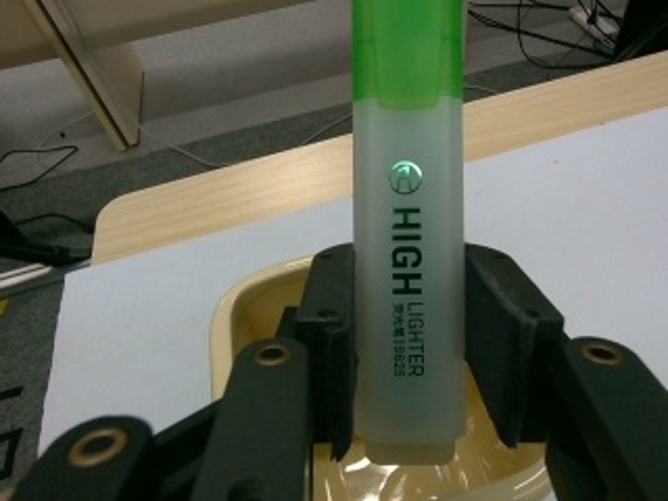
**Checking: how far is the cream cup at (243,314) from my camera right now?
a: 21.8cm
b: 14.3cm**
b

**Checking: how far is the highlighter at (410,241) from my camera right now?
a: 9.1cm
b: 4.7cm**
a

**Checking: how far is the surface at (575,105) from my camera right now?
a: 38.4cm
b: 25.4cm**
a

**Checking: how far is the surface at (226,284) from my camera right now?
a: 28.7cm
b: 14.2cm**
a

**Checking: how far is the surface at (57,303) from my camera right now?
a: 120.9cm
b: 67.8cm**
a

